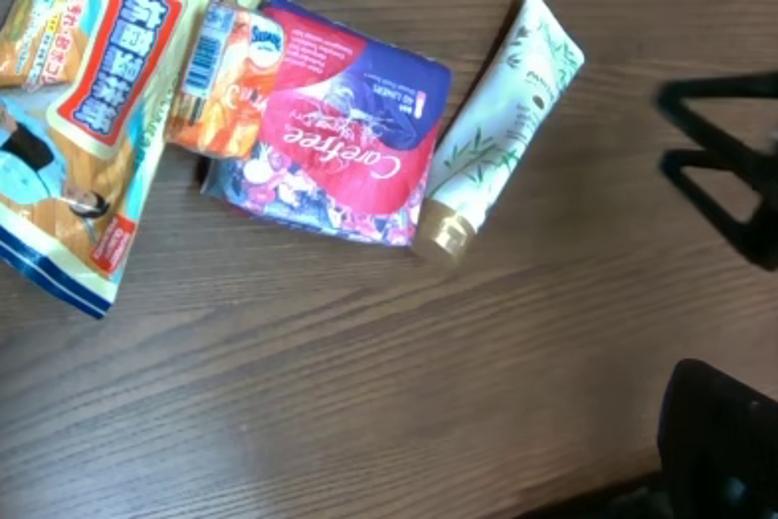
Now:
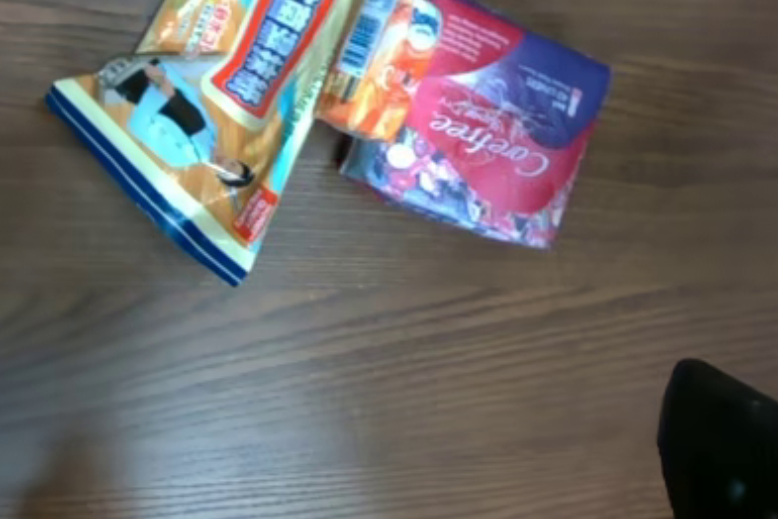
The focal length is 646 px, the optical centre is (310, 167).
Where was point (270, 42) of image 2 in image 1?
[115, 68]
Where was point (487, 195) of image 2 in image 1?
[346, 200]
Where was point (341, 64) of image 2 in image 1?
[186, 86]
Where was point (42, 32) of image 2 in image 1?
out of view
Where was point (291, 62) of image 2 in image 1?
[138, 87]
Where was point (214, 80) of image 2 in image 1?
[61, 110]
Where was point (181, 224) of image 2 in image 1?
[36, 262]
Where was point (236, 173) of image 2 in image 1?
[90, 204]
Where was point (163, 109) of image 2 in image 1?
[5, 146]
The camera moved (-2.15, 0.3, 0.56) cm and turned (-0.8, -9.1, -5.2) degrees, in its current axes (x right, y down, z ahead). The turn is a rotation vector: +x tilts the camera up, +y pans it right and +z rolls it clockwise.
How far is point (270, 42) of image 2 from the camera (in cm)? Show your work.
In image 1: (115, 68)
Lens distortion: small
With the camera's turn undone = (115, 68) rotated by (0.8, 9.1, 5.2) degrees = (232, 50)
Shift in x = 232 − 270 = -38 px
Pixels from centre = 232 − 310 = -78 px
Depth = (focal length × move right − pixels from centre × move ahead) ÷ shift = (646 × (-2.15) − (-78) × 0.56) ÷ (-38) = (-1388.9 − (-43.68)) ÷ (-38) = -1345.22 ÷ (-38) = 35.4 cm
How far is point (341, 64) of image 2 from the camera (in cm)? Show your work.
In image 1: (186, 86)
Lens distortion: small
With the camera's turn undone = (186, 86) rotated by (0.8, 9.1, 5.2) degrees = (298, 72)
Shift in x = 298 − 341 = -43 px
Pixels from centre = 298 − 310 = -12 px
Depth = (focal length × move right − pixels from centre × move ahead) ÷ shift = (646 × (-2.15) − (-12) × 0.56) ÷ (-43) = (-1388.9 − (-6.72)) ÷ (-43) = -1382.18 ÷ (-43) = 32.1 cm
